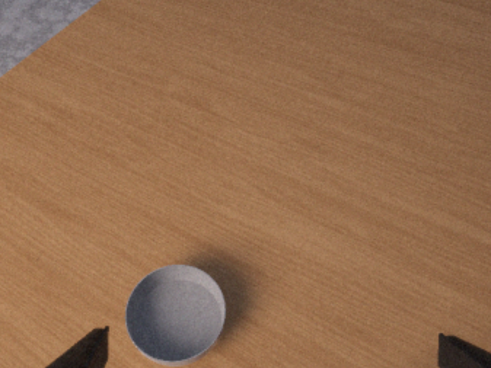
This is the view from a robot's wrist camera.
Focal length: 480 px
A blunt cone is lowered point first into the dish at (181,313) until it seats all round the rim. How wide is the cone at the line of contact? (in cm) 9.6 centimeters
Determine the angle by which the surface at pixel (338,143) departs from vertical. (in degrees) 90 degrees
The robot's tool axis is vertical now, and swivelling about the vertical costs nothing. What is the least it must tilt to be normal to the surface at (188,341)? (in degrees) 0 degrees
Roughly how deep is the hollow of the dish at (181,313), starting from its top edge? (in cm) 2.6 centimeters
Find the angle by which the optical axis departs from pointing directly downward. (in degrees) 37 degrees
